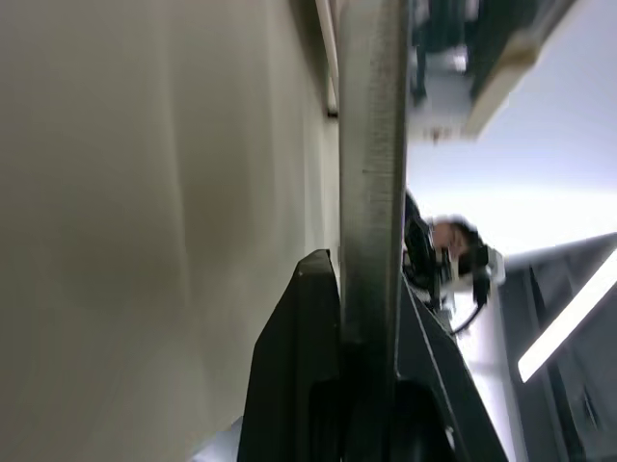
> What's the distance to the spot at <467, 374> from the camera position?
6.3 cm
